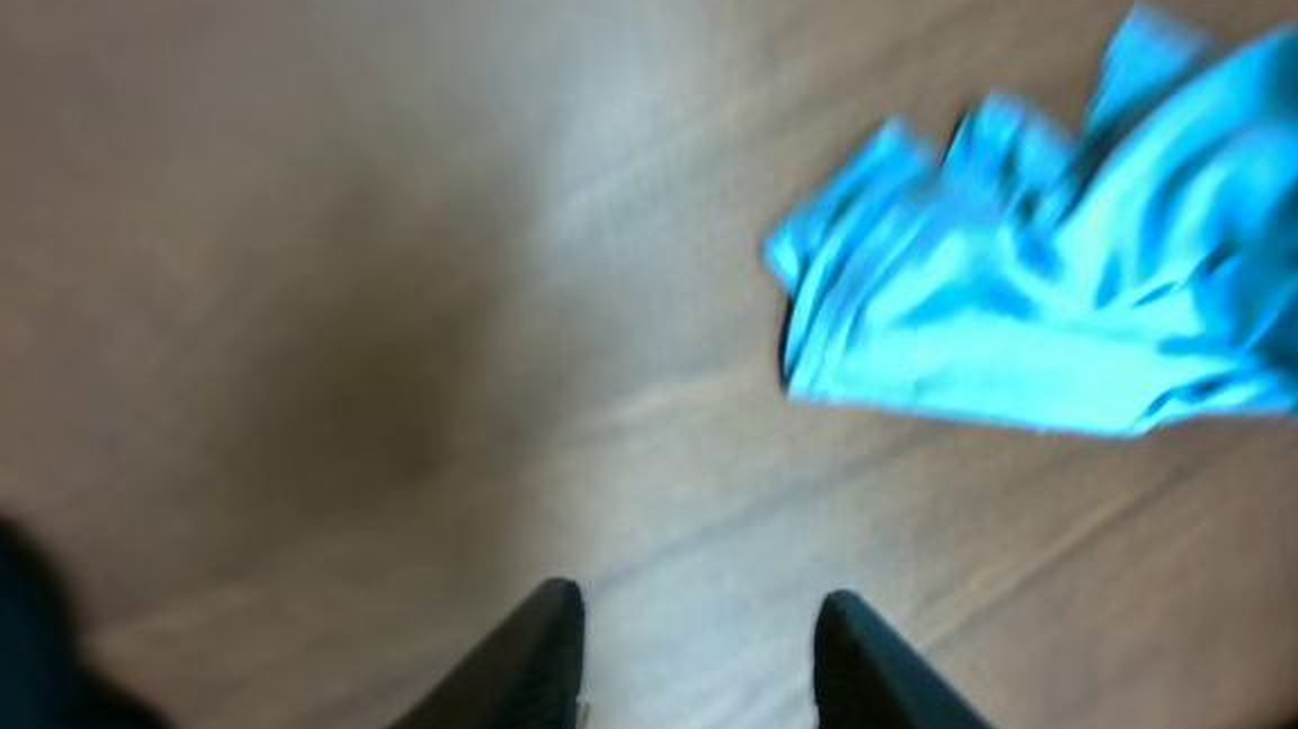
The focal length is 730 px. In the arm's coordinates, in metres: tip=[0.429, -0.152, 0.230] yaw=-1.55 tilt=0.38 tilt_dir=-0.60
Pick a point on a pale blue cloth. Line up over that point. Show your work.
Pale blue cloth: pixel (1119, 280)
Going straight down, the gripper lands at: (580, 356)
Offset right in the picture: about 0.243 m
Offset up in the picture: about 0.036 m
Picture right, in the arm's axes = (cos(yaw), sin(yaw)) = (cos(-1.55), sin(-1.55)) = (0.021, -1.000)
Picture up, in the arm's axes = (-sin(yaw), cos(yaw)) = (1.000, 0.021)
Move = offset right * picture right + offset up * picture up = 0.243 * (0.021, -1.000) + 0.036 * (1.000, 0.021) = (0.041, -0.242) m
Goal = tip + move = (0.429, -0.152) + (0.041, -0.242) = (0.470, -0.394) m
Distance to move = sqrt(0.041^2 + (-0.242)^2) = 0.245 m
Lined up before the move (within 0.02 m)? 0.245 >= 0.02, so no
